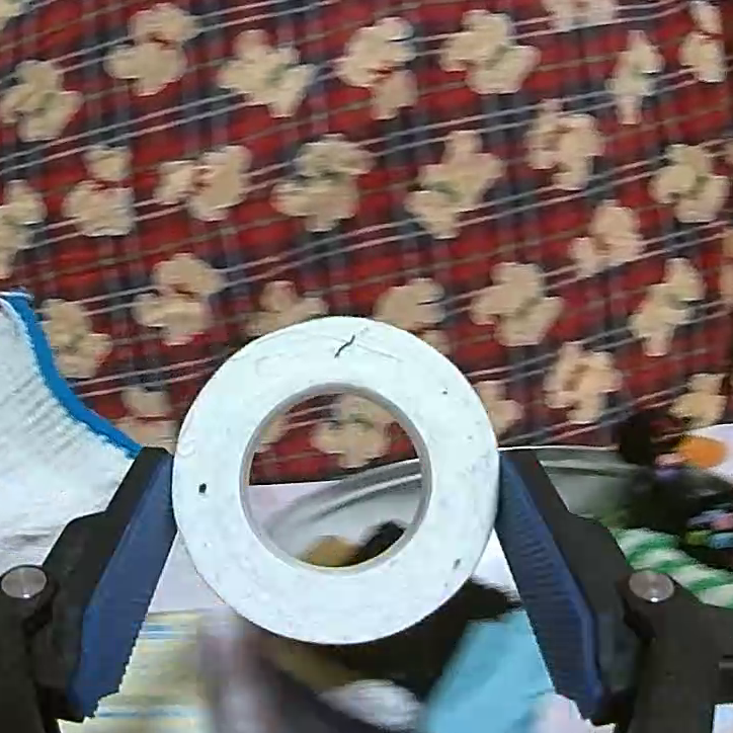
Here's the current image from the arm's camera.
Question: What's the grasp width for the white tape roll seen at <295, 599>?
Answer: Side to side, the width of the white tape roll seen at <295, 599> is about 62 millimetres.

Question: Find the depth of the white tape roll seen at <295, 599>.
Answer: In camera coordinates, the white tape roll seen at <295, 599> has a depth of 106 millimetres.

